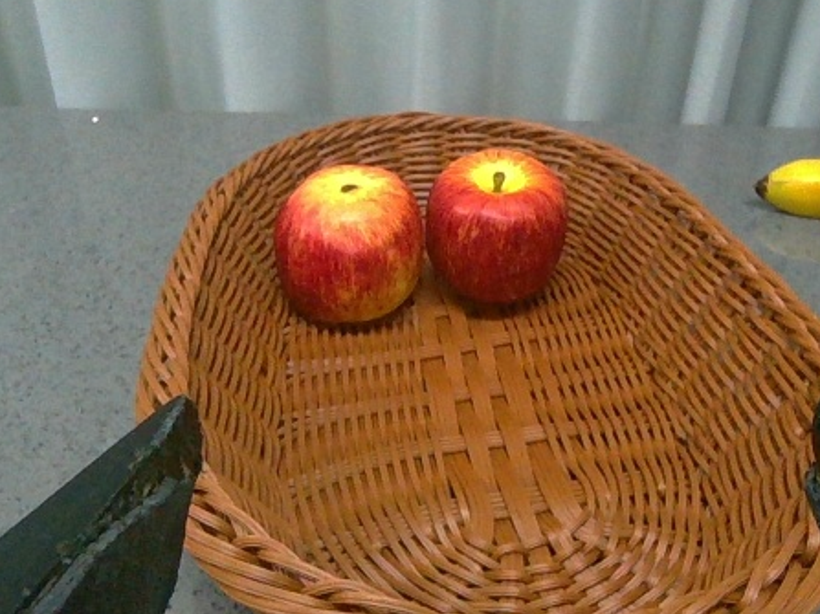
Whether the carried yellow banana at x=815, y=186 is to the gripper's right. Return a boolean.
True
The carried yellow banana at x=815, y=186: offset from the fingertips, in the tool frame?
Right by 242 mm, down by 130 mm and forward by 352 mm.
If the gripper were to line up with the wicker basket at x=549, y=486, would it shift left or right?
Right.
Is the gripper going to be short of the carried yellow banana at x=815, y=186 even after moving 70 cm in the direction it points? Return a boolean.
False
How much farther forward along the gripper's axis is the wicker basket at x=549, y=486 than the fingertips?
109 mm.
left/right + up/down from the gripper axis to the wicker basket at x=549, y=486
Right by 35 mm and down by 136 mm.
